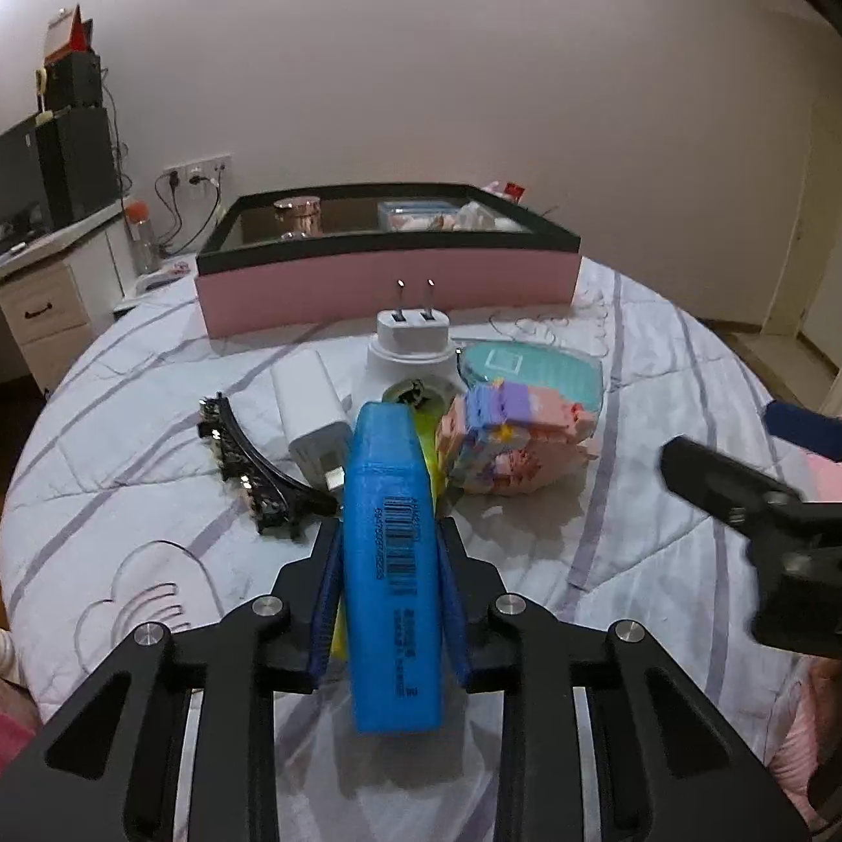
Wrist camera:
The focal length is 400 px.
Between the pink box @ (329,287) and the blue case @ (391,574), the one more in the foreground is the blue case.
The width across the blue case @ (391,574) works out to 2.4 centimeters.
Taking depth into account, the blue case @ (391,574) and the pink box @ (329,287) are 19.6 centimeters apart.
